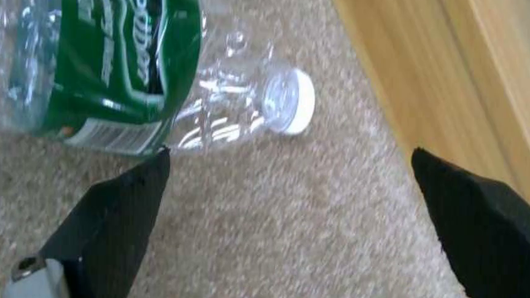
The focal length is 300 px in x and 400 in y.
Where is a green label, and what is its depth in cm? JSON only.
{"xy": [127, 58], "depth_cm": 10.5}
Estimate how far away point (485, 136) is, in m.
0.22
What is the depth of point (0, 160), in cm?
12.4
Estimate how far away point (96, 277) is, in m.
0.07
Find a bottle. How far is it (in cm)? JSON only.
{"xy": [102, 53], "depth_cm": 9.9}
